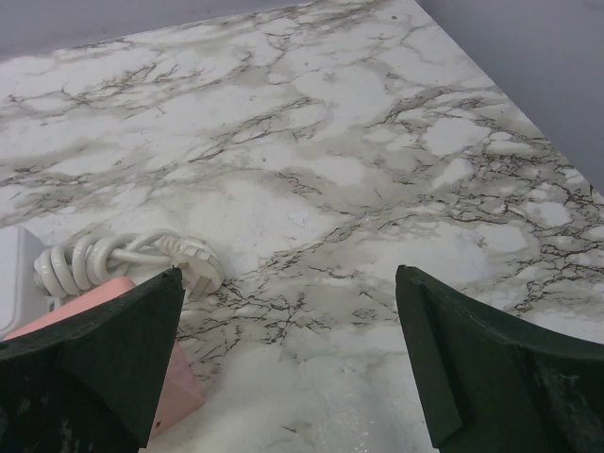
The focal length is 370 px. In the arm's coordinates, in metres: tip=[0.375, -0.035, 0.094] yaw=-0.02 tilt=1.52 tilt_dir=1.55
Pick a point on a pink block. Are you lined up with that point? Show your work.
Pink block: pixel (179, 392)
Where the gripper would land if lowered straight down: (303, 347)
Gap right in the image ~ -0.058 m
Gap up in the image ~ -0.029 m
Image right, in the arm's axes = (cos(yaw), sin(yaw)) = (cos(-0.02), sin(-0.02)) = (1.000, -0.020)
Image up, in the arm's axes = (-sin(yaw), cos(yaw)) = (0.020, 1.000)
Move = gap right * image right + gap up * image up = -0.058 * (1.000, -0.020) + (-0.029) * (0.020, 1.000) = (-0.059, -0.028) m
New position = tip + move = (0.375, -0.035) + (-0.059, -0.028) = (0.316, -0.063) m
Distance to move = sqrt((-0.059)**2 + (-0.028)**2) = 0.065 m
Lined up (within 0.02 m)? 0.065 >= 0.02, so no
